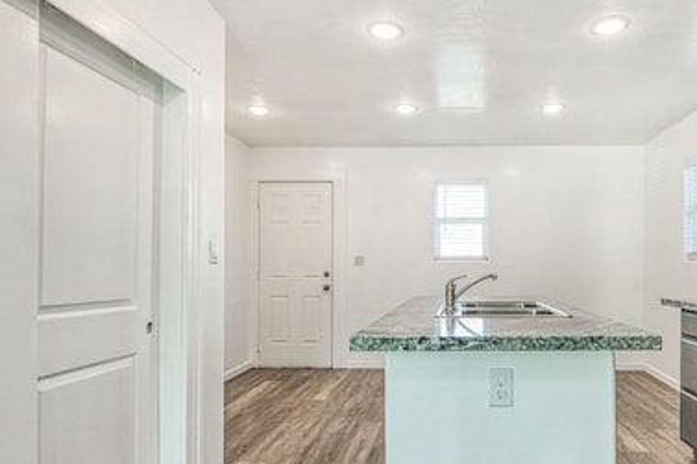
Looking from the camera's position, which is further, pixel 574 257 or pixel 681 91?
pixel 574 257

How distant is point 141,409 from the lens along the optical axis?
95.6 inches

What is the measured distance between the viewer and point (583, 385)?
1.48 metres

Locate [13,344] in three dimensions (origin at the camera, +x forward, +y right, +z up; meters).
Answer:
(1.73, -0.95, -0.34)

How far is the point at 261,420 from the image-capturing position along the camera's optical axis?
405 cm

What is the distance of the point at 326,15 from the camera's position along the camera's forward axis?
9.44ft

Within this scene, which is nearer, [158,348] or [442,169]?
[158,348]

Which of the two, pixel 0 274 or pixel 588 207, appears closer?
pixel 0 274

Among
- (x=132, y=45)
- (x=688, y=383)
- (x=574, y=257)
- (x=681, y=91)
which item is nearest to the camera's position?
(x=132, y=45)

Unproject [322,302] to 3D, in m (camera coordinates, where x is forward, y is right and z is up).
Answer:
(5.92, -0.24, -0.78)

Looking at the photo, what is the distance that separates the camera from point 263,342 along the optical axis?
19.8ft

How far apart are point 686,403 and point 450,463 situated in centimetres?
199

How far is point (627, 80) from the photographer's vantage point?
11.5ft

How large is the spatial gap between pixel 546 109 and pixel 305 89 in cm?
195

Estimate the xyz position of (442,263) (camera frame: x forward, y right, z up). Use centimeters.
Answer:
(563, 104, -34)

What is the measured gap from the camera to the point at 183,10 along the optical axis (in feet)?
8.63

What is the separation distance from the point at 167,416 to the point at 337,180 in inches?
147

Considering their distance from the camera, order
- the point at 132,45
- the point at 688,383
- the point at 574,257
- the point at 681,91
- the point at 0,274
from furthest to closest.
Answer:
1. the point at 574,257
2. the point at 681,91
3. the point at 688,383
4. the point at 132,45
5. the point at 0,274

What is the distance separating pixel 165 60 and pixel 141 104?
0.70ft

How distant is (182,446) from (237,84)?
2.56 m

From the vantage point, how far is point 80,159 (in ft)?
6.96

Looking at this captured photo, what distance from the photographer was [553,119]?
14.9 ft

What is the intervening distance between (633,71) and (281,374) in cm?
430
